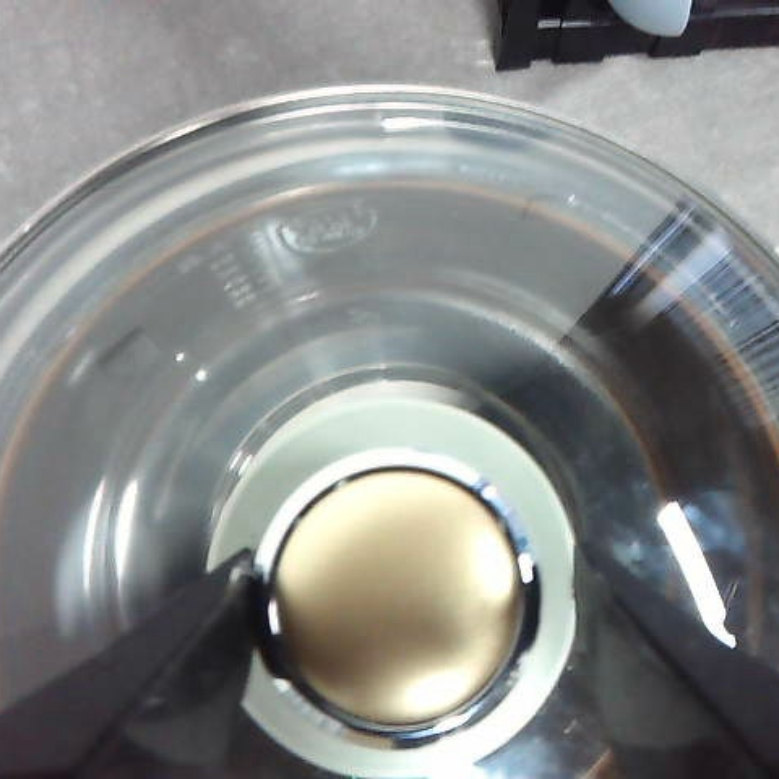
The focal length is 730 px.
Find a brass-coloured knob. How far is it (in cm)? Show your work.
Position in the image: (396, 580)
Endpoints: (377, 470), (420, 723)
Apparent size = √((420 - 377)² + (723 - 470)²) = 257 px
True size ≈ 3.8 cm
Distance = focal length × true size / apparent size = 730 × 3.8 / 257 = 10.8 cm
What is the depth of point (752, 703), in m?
0.078
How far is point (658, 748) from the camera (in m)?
0.091
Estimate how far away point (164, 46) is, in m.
0.342
